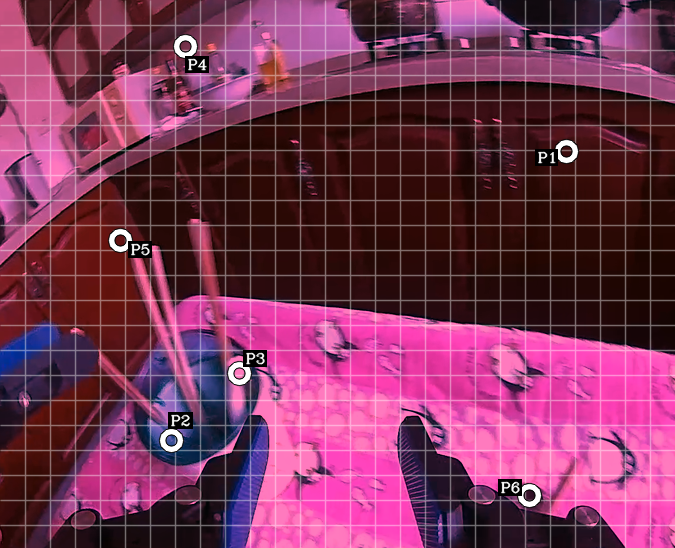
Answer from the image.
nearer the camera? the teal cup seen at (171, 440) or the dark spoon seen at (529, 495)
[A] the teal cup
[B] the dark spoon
[B]
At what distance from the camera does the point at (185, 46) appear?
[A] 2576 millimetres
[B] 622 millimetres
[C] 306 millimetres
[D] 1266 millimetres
[D]
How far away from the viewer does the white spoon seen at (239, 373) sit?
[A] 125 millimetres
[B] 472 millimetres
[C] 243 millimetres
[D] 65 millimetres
[C]
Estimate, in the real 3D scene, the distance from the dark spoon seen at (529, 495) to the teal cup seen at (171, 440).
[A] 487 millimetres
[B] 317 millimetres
[B]
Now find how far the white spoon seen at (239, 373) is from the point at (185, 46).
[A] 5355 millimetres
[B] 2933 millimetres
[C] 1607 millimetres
[C]
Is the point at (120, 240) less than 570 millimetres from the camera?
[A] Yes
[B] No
[B]
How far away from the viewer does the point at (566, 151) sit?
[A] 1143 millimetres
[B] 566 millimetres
[B]
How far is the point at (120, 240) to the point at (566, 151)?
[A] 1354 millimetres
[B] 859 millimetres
[A]
